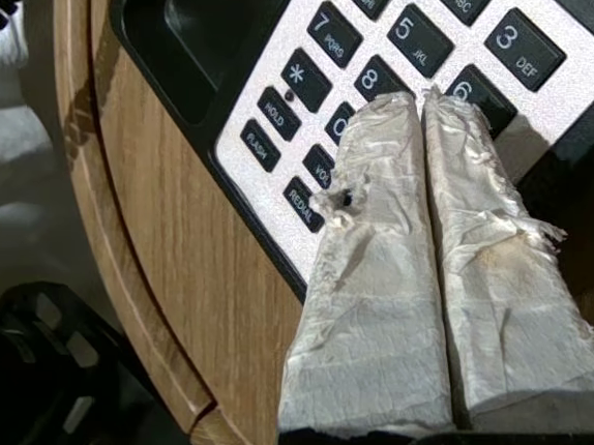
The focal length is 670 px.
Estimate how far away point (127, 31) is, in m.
0.248
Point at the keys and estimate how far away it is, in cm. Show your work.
Position in the image: (420, 39)
Edge pixels: (398, 19), (442, 63)
Size in the image = sqrt((442 - 398)**2 + (63 - 19)**2) = 62 px
Real size ~ 1.4 cm
Distance = focal length * real size / size in the image = 670 * 1.4 / 62 = 15.1 cm
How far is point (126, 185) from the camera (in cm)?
28.3
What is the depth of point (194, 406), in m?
0.249
